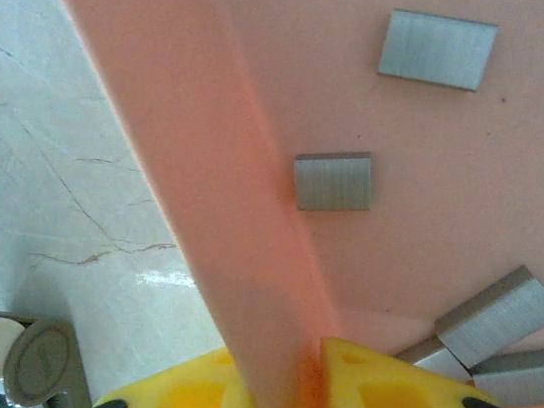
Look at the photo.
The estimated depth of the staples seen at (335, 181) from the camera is 0.09 m.
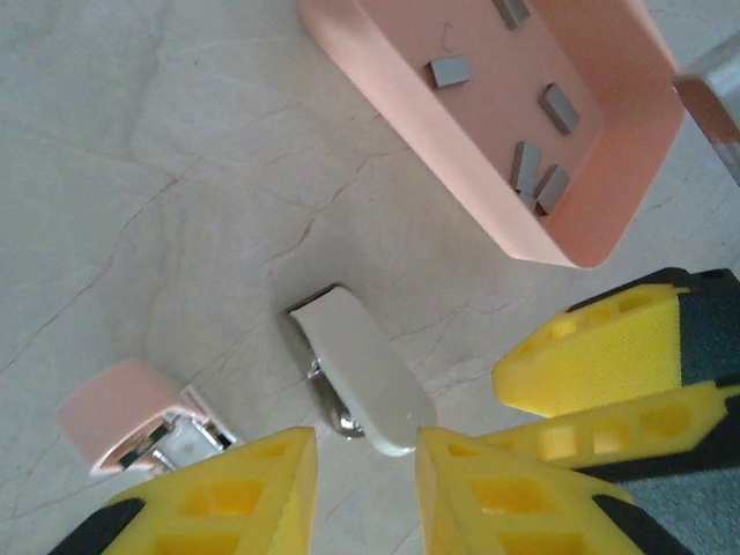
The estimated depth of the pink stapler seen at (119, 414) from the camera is 0.10 m.
